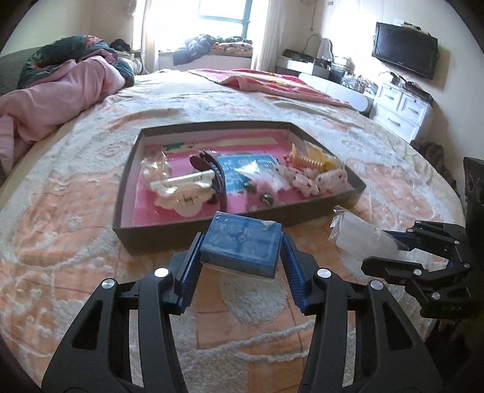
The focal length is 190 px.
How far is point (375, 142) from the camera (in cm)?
49.9
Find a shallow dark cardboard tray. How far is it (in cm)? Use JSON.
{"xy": [170, 236], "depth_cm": 14.9}
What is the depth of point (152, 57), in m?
1.762
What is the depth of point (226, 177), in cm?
25.4
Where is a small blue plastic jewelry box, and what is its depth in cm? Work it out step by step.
Pixel: (237, 243)
Opposite edges: (204, 238), (279, 251)
Size in the image = √((279 − 204)² + (251 − 238)²) = 76 px
True size ≈ 4.1 cm
Depth = focal length × true size ÷ size in the image = 190 × 4.1 ÷ 76 = 10.2 cm
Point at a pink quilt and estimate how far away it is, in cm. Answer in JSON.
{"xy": [237, 81], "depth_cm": 71.0}
